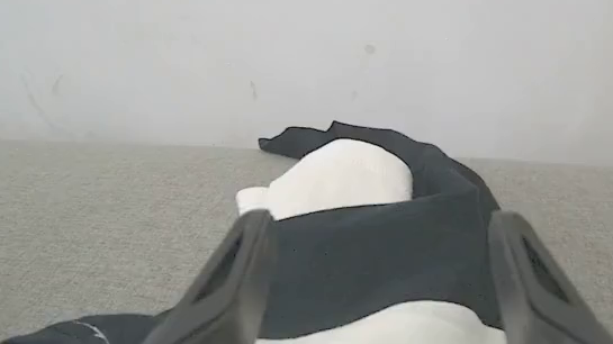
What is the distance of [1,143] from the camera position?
20.12 inches

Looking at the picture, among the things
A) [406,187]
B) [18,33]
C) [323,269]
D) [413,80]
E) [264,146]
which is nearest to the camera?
[323,269]

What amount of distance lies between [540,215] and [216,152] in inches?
9.89

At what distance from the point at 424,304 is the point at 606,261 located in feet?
0.52

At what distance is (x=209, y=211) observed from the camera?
0.36 m

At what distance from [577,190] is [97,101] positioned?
512 millimetres

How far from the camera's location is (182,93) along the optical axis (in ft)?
2.02

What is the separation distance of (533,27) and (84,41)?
1.490 feet

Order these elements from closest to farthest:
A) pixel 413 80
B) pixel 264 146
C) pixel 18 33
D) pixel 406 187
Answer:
1. pixel 406 187
2. pixel 264 146
3. pixel 413 80
4. pixel 18 33

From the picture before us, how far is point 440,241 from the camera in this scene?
0.22 metres

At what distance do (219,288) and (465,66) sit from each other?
18.58 inches

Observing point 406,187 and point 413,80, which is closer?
point 406,187

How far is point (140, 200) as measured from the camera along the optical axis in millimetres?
380

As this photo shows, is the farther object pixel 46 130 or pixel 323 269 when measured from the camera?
pixel 46 130

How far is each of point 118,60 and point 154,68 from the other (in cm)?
3.9

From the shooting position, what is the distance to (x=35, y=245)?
0.34 meters

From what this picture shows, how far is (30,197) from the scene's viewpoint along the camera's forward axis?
1.295 ft

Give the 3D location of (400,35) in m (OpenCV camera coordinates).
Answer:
(0.089, -0.129, 0.518)

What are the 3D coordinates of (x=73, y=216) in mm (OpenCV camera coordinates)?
(-142, 27, 366)

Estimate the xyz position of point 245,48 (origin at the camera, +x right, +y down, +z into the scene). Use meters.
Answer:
(-0.060, -0.123, 0.568)

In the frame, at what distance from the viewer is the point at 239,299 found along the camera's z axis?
9.0 centimetres

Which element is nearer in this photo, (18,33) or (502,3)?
(502,3)

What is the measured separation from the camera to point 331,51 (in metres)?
0.55
